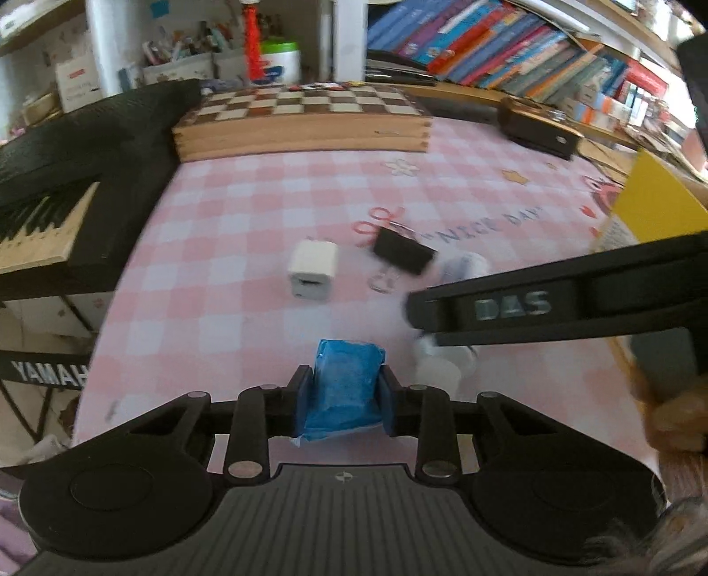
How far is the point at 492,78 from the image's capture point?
464mm

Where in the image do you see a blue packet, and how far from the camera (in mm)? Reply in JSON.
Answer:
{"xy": [348, 380], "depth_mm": 133}

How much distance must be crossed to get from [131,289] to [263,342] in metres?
0.114

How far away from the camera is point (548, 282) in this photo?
65 mm

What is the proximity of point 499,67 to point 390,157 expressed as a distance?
373mm

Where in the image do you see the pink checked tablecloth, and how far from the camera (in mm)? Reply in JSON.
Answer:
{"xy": [248, 231], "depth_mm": 247}

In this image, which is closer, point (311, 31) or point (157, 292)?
point (157, 292)

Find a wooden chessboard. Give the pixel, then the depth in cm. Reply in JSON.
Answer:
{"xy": [305, 119], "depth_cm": 30.8}

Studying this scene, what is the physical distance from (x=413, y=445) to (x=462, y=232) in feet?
0.573

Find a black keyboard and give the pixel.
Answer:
[66,177]

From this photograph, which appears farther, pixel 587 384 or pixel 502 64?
pixel 502 64

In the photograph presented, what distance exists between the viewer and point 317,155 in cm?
33.0

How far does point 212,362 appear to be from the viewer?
0.173 metres

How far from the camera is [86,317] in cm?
80.2

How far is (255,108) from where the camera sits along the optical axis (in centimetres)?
31.6

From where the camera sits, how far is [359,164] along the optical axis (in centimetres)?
31.9

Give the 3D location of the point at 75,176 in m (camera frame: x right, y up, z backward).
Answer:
(-0.310, 0.138, -0.273)

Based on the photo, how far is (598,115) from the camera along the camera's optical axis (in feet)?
1.469

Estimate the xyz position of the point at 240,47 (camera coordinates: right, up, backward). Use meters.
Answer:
(-0.189, 0.459, -0.467)

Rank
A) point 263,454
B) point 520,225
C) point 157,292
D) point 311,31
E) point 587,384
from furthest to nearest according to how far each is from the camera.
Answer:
point 311,31 > point 520,225 > point 157,292 > point 587,384 > point 263,454

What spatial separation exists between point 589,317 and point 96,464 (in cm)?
11.3
